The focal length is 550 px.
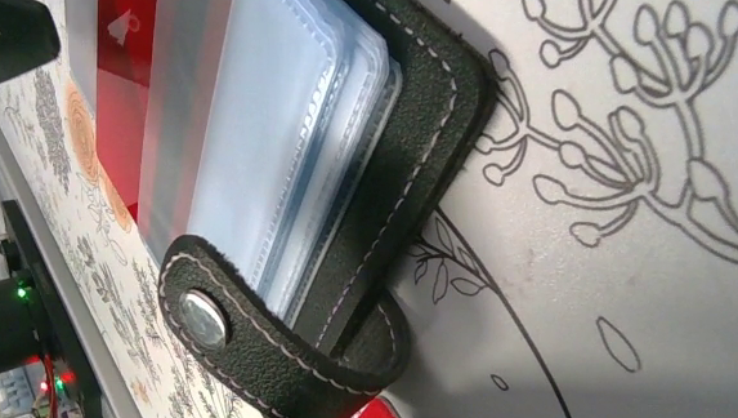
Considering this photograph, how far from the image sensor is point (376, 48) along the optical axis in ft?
0.24

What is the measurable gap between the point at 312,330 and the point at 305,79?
0.04 meters

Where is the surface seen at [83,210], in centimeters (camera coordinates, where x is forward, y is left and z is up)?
(25.9, 13.8, -0.1)

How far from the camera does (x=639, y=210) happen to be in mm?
59

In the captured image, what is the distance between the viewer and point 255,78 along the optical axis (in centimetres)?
9.0

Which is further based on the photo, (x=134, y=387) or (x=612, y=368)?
(x=134, y=387)

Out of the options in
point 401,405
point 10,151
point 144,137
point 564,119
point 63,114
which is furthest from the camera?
point 10,151

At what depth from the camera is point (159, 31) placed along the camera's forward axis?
0.12 meters

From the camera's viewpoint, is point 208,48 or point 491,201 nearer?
point 491,201

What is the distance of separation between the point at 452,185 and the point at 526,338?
2.3 centimetres

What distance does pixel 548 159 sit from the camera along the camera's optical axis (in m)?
0.07

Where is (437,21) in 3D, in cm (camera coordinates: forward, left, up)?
(7.2, -0.8, 2.3)

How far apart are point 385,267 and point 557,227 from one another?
28mm

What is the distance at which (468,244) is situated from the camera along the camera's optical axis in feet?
0.25

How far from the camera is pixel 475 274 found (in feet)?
0.25

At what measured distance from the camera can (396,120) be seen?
0.07 metres

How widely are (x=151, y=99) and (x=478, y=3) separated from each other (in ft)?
0.28

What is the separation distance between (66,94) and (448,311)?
217mm

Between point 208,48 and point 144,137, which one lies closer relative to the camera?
point 208,48

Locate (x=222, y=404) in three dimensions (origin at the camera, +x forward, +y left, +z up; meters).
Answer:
(0.167, 0.046, -0.061)

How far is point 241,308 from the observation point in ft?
0.24

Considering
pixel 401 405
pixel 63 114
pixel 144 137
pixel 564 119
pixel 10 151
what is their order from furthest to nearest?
1. pixel 10 151
2. pixel 63 114
3. pixel 144 137
4. pixel 401 405
5. pixel 564 119
